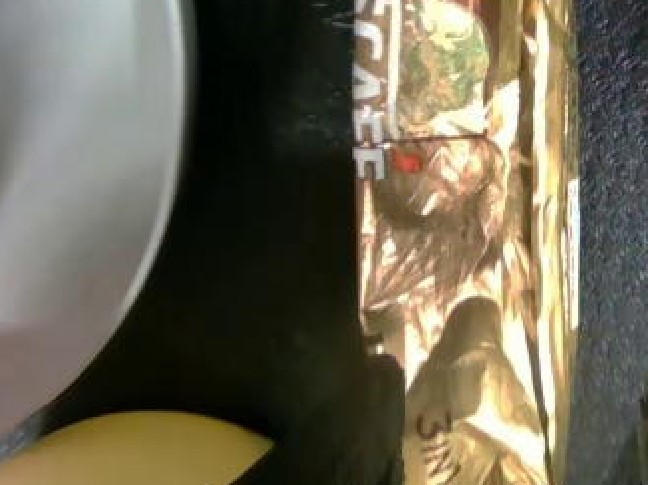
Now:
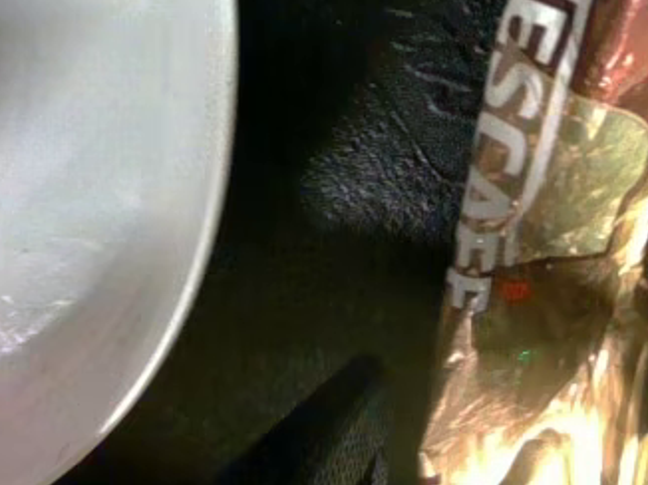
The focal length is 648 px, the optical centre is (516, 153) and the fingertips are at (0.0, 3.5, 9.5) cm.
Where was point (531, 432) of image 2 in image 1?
[457, 299]
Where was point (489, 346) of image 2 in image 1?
[396, 209]
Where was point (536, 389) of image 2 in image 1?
[451, 259]
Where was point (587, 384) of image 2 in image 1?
[497, 259]
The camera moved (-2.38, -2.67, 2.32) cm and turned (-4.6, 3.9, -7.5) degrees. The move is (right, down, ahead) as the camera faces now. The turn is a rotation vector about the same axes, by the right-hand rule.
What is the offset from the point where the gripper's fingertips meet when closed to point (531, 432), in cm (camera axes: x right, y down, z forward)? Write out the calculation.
In image 1: (457, 299)
Lens distortion: small
Without the rotation = (457, 299) rotated by (4.6, -3.9, 7.5) degrees = (398, 235)
Disparity in y = 235 - 432 = -197 px
Pixels from centre = 235 - 153 = 82 px
Depth = (focal length * move down - pixels from centre * move ahead) / disparity = (648 * (-2.67) - 82 * 2.32) / (-197) = (-1730.16 - 190.24) / (-197) = -1920.4 / (-197) = 9.7 cm
Right of the camera = (x - centre x) * depth / focal length = (531 - 516) * 9.7 / 648 = 0.2 cm
Down from the camera = (y - centre y) * depth / focal length = (432 - 153) * 9.7 / 648 = 4.2 cm
Offset = (right, down, depth) - fingertips = (0.2, 4.2, 9.7) - (0.0, 3.5, 9.5) = (0.2, 0.7, 0.2) cm
Would closing now pinch that exact spot? yes
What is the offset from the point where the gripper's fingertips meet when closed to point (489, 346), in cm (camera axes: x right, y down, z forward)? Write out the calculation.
In image 1: (396, 209)
Lens distortion: small
Without the rotation = (396, 209) rotated by (4.6, -3.9, 7.5) degrees = (347, 138)
Disparity in y = 138 - 346 = -208 px
Pixels from centre = 138 - 153 = -15 px
Depth = (focal length * move down - pixels from centre * move ahead) / disparity = (648 * (-2.67) - (-15) * 2.32) / (-208) = (-1730.16 - (-34.8)) / (-208) = -1695.36 / (-208) = 8.2 cm
Right of the camera = (x - centre x) * depth / focal length = (489 - 516) * 8.2 / 648 = -0.3 cm
Down from the camera = (y - centre y) * depth / focal length = (346 - 153) * 8.2 / 648 = 2.4 cm
Offset = (right, down, depth) - fingertips = (-0.3, 2.4, 8.2) - (0.0, 3.5, 9.5) = (-0.3, -1.1, -1.3) cm
Would closing now pinch that exact spot? maybe
